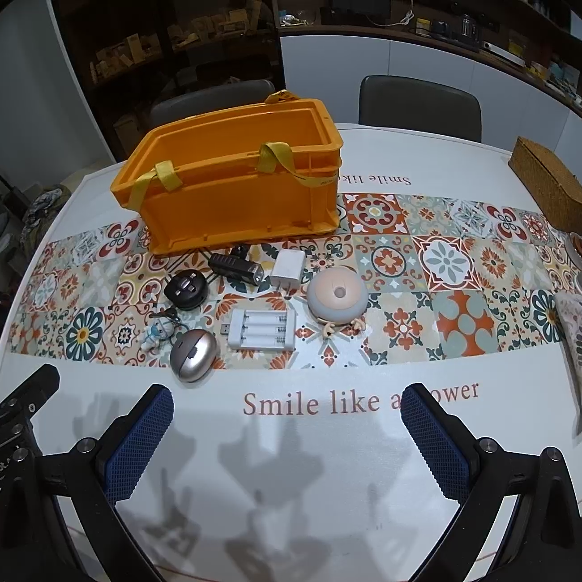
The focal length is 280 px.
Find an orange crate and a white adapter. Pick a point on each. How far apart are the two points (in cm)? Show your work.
Orange crate: at (224, 203), depth ≈ 33.1 cm
White adapter: at (286, 276), depth ≈ 33.3 cm
Difference across the image ≈ 12.5 cm
Depth difference = 33.3 - 33.1 = 0.2 cm
Total distance = sqrt(difference across the image^2 + depth difference^2) = sqrt(12.5^2 + 0.2^2) = 12.5 cm
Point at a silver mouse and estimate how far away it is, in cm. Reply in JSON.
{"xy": [194, 352], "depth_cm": 28.8}
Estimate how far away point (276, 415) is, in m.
0.278
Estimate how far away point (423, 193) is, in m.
0.427
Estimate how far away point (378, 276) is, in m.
0.349
